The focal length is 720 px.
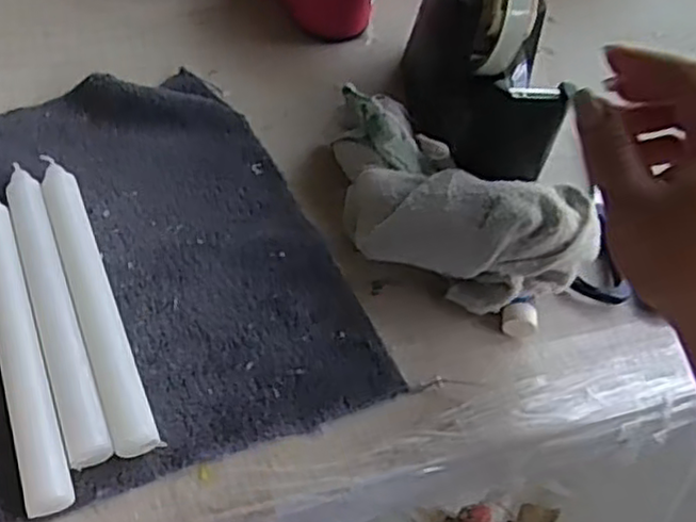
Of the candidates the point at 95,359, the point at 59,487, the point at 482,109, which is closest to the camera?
the point at 59,487

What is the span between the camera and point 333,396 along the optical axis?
15.41 inches

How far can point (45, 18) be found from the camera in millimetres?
542

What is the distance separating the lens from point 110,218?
431mm

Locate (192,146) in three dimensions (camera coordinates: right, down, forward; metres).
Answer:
(-0.108, -0.078, 0.481)

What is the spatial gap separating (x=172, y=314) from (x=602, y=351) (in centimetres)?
24.1

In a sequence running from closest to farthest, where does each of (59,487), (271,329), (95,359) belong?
(59,487), (95,359), (271,329)

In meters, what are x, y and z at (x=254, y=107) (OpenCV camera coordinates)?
(-0.071, -0.113, 0.524)

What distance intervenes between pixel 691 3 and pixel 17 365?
2.050ft

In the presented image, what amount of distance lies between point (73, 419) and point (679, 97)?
307mm

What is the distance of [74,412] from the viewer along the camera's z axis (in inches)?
13.35

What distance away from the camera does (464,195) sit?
0.413 metres

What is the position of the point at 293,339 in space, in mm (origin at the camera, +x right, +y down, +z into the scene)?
(-33, 43, 405)

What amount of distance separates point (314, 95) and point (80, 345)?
0.272 m

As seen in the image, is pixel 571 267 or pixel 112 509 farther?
pixel 571 267

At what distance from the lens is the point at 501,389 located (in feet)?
1.367

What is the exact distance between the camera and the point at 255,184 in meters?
0.471

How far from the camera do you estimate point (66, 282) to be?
38.1 cm

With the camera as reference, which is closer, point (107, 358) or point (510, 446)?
point (107, 358)

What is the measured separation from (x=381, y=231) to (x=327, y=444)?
12.7cm

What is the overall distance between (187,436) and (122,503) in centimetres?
4.5

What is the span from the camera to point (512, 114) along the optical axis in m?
0.451

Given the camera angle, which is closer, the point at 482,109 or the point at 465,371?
the point at 465,371
